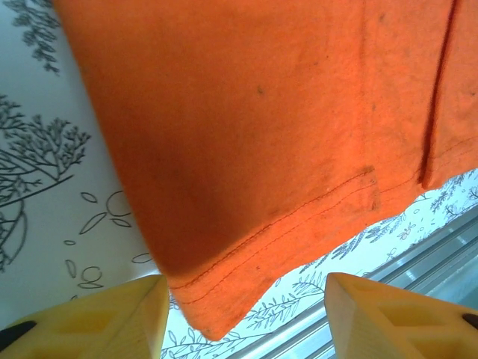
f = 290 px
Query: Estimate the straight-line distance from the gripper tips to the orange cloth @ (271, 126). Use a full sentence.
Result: The gap from the gripper tips to the orange cloth is around 5.5 centimetres.
